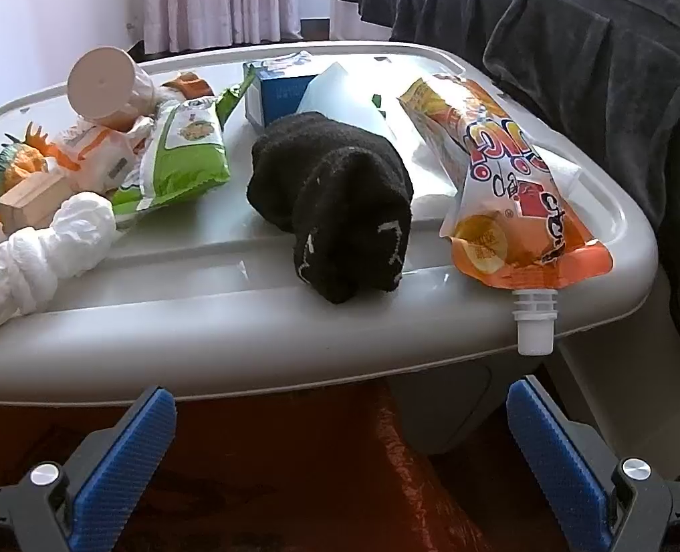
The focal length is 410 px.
* **camera-to-surface at (3, 419) distance:** 0.18 m.
* **the surface at (378, 3) depth estimate:** 0.75 m.
* **distance between the surface at (126, 458) and the surface at (190, 172):** 0.14 m.
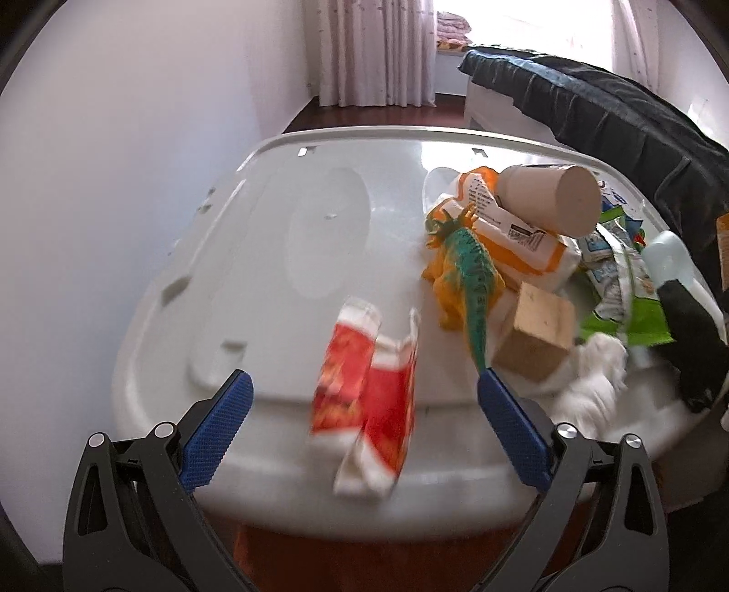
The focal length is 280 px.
* **camera-to-surface at (236, 386) distance:** 0.09 m.
* **the surface at (526, 379) depth estimate:** 0.13 m.
* **distance between the surface at (444, 72) and the surface at (213, 276):** 2.26 m.
